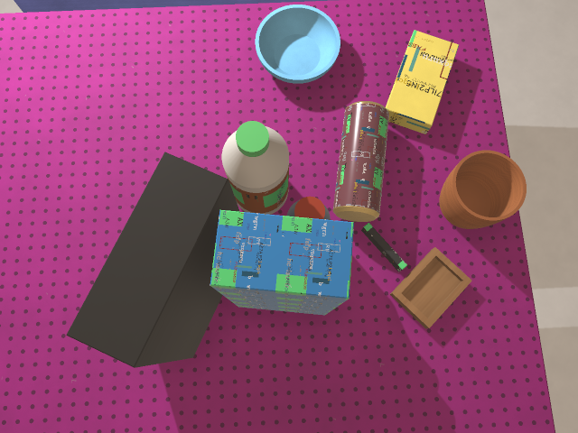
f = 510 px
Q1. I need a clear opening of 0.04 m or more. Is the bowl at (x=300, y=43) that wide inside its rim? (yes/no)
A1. yes

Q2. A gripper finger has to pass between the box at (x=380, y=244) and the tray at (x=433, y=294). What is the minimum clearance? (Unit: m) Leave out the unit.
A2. 0.01

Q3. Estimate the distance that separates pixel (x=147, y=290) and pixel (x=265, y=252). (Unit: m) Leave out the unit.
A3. 0.09

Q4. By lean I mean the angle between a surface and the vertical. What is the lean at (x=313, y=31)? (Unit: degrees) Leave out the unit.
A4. 47

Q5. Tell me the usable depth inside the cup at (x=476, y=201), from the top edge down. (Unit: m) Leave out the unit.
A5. 0.07

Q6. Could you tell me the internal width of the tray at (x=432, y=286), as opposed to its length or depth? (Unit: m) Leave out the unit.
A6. 0.04

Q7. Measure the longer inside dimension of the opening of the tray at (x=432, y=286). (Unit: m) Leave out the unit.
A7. 0.06

